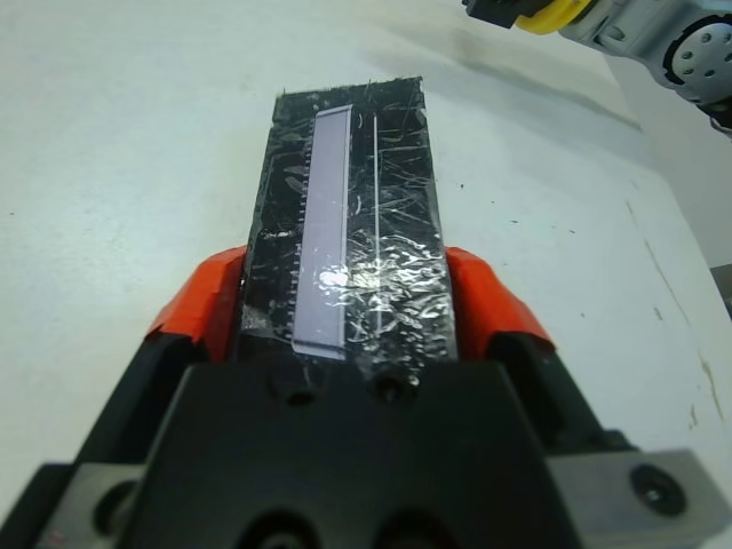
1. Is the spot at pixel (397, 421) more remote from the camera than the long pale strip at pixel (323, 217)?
Nope.
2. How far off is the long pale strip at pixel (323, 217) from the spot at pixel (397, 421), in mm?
Roughly 77 mm.
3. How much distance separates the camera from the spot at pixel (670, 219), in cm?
Roughly 21.5 cm.
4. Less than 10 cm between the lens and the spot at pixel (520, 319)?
Yep.
